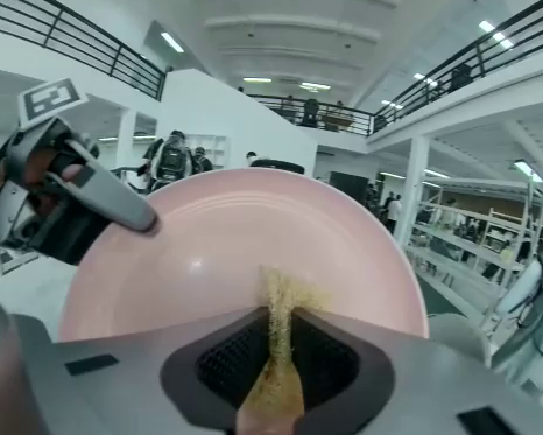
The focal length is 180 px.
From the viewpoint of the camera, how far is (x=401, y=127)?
2.81 m

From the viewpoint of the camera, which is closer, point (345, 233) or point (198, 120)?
point (345, 233)

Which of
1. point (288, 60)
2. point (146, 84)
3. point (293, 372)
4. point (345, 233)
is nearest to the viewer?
point (293, 372)

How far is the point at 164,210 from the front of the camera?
14.2 centimetres

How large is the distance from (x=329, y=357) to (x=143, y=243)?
0.16m

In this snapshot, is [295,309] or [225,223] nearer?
[295,309]

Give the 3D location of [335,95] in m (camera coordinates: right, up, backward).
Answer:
(2.069, 4.102, -4.953)

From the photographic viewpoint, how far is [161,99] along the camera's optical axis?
3.29m

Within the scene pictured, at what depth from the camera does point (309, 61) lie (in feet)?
14.61

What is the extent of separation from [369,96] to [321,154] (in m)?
2.62

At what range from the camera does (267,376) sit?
0.309ft

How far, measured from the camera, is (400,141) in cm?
295.4

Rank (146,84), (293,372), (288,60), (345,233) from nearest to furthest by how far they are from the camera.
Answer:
(293,372) < (345,233) < (146,84) < (288,60)

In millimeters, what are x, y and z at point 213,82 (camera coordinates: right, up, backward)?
(-1251, 2867, -3124)

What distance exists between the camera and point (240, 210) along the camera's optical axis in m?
0.14

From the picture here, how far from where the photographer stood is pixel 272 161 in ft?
2.65

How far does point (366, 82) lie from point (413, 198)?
416.7cm

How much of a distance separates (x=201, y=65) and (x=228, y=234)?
684.9 centimetres

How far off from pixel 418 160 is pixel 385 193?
288.2 centimetres

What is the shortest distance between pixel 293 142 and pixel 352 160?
268.0 cm

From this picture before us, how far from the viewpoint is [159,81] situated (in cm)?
322.2

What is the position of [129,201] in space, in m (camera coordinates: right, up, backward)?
(-0.114, 0.013, -0.120)

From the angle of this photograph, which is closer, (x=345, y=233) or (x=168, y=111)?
(x=345, y=233)
